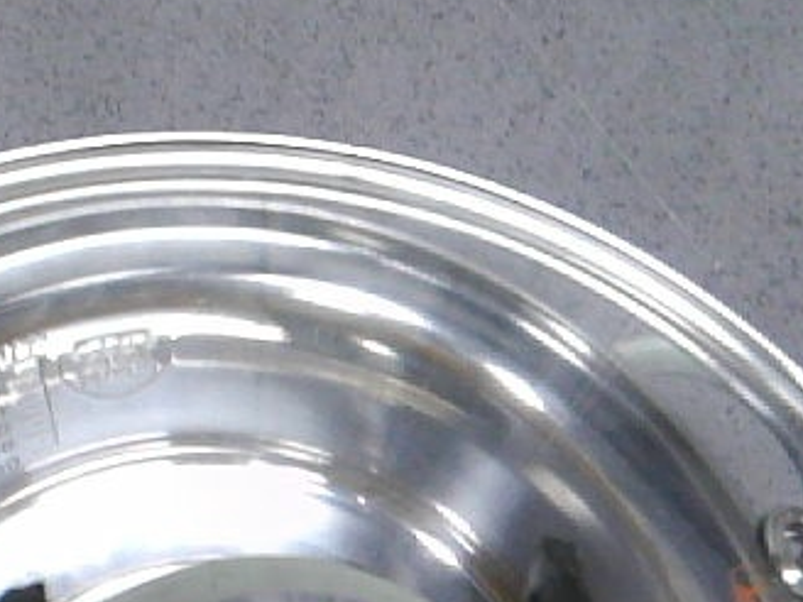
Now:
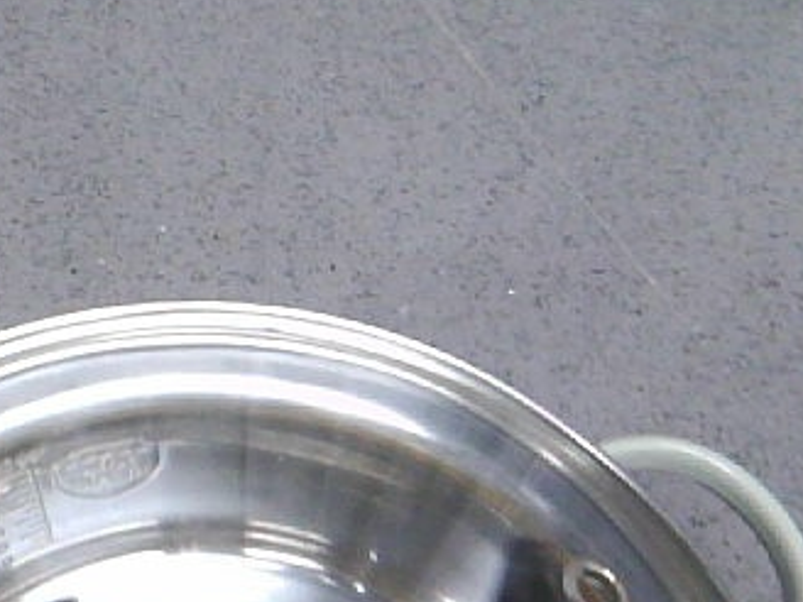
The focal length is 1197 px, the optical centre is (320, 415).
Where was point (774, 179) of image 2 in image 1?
[799, 118]
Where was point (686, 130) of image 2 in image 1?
[710, 67]
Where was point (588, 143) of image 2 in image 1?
[610, 77]
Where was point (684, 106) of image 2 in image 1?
[708, 43]
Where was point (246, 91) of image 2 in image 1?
[263, 17]
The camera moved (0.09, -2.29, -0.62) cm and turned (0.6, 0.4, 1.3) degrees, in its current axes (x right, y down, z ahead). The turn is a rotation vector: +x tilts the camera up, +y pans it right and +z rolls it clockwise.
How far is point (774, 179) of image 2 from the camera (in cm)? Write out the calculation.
Match in image 1: (799, 118)
Lens distortion: small
Without the rotation = (799, 118) rotated by (-0.6, -0.4, -1.3) degrees = (781, 121)
Parallax in y = 121 - 179 = -58 px
Pixels from centre = 121 - 415 = -294 px
Depth = (focal length * move down - pixels from centre * move ahead) / parallax = (1197 * (-2.29) - (-294) * (-0.62)) / (-58) = (-2741.13 - 182.28) / (-58) = -2923.41 / (-58) = 50.4 cm
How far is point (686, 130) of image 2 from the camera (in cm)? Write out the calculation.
Match in image 1: (710, 67)
Lens distortion: small
Without the rotation = (710, 67) rotated by (-0.6, -0.4, -1.3) degrees = (692, 73)
Parallax in y = 73 - 130 = -57 px
Pixels from centre = 73 - 415 = -342 px
Depth = (focal length * move down - pixels from centre * move ahead) / parallax = (1197 * (-2.29) - (-342) * (-0.62)) / (-57) = (-2741.13 - 212.04) / (-57) = -2953.17 / (-57) = 51.8 cm
